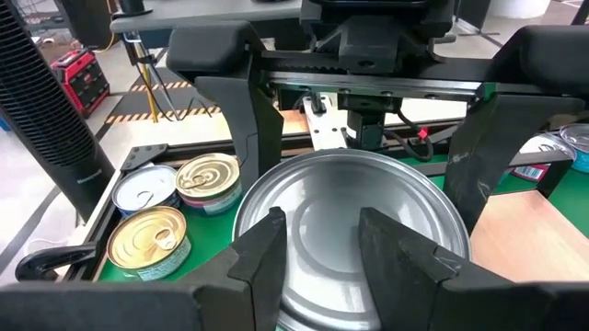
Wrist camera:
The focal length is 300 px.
(1) Give the coordinates of the handle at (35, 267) relative to where the fingertips meet when the gripper is closed, in centimeters, camera axes x forward, y right, z up.
Solution: (16.9, -25.8, -7.4)
